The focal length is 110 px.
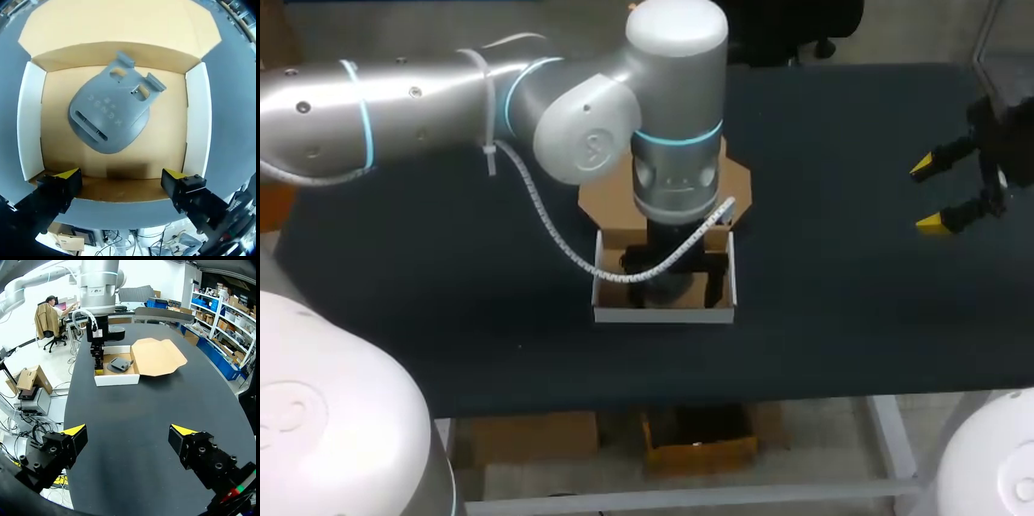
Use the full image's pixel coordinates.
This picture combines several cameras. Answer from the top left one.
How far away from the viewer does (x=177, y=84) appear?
5.27 inches

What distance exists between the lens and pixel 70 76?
12.9 cm

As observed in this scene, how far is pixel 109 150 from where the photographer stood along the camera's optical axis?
0.125 m

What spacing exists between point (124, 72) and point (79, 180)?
130 millimetres

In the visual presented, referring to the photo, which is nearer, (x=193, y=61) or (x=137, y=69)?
(x=193, y=61)

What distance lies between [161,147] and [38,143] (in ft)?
0.570

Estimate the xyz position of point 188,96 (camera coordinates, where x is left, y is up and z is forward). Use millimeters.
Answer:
(-80, 42, 131)

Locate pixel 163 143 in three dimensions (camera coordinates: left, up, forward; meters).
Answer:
(-0.045, -0.019, 0.135)

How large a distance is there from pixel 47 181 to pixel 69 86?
0.121 meters

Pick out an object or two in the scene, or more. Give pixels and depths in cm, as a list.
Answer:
- grey metal phone stand (108,111): 11.6 cm

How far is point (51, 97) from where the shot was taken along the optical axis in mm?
129

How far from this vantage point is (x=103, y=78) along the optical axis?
0.376 ft

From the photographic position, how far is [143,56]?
11.1 centimetres

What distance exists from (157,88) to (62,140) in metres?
0.136

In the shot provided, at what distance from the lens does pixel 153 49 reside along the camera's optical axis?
0.095 m

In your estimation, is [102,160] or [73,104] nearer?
[73,104]

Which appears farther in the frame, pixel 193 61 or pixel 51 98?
pixel 51 98

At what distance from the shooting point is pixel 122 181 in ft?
0.436
